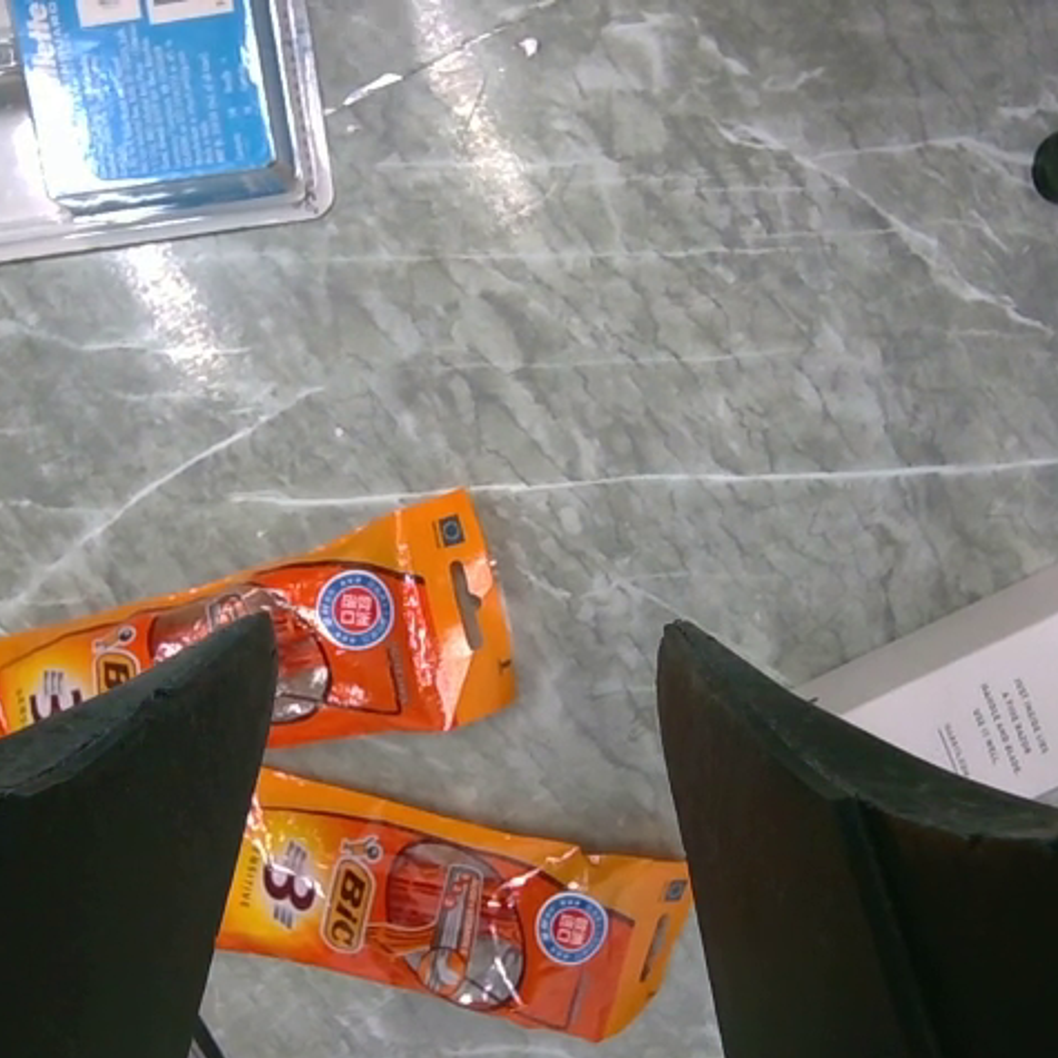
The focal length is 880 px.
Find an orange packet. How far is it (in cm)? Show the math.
Position in the image: (542, 934)
Opposite edges: (437, 996), (476, 825)
Size in pixels = sqrt((476 - 437)^2 + (996 - 825)^2) = 175 px
Actual size ≈ 6.0 cm
Depth = focal length * actual size / size in pixels = 880 * 6.0 / 175 = 30.2 cm
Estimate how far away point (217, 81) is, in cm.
25.3
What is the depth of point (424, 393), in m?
0.29
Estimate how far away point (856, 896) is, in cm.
6.6
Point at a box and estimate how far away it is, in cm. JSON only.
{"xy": [1056, 678], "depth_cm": 27.7}
